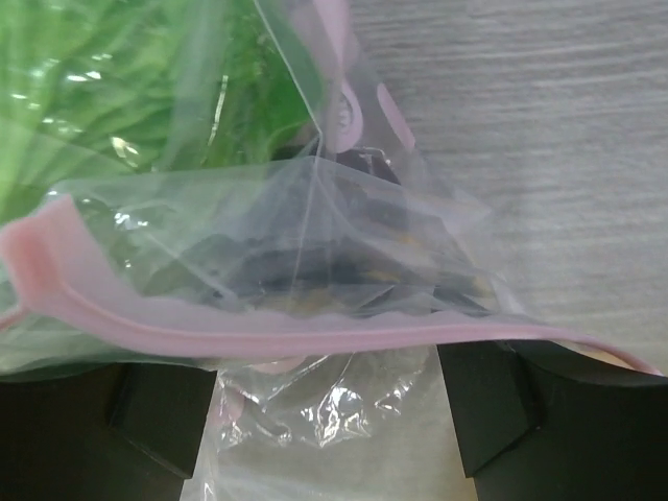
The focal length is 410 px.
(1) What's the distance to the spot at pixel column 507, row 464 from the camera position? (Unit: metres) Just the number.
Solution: 0.082
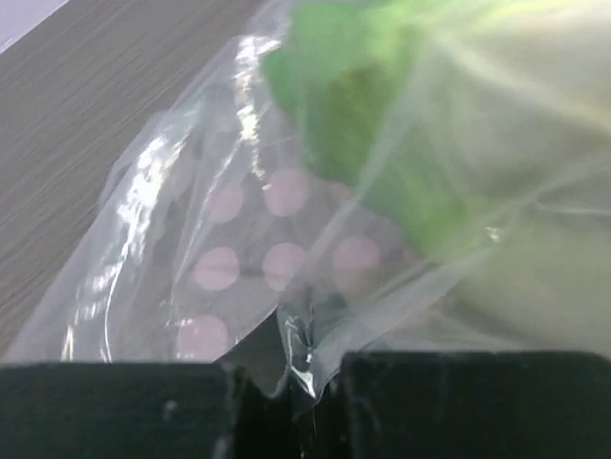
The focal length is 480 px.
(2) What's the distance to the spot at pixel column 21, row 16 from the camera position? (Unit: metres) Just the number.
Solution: 0.476
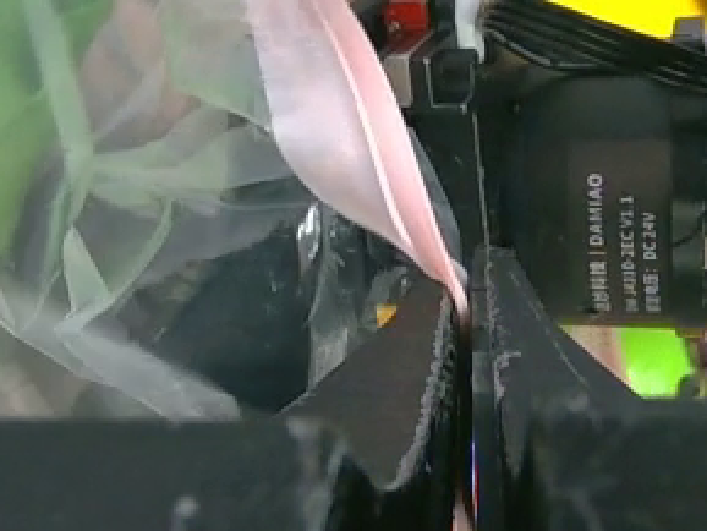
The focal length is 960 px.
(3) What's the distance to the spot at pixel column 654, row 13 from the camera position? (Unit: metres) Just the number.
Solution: 0.482
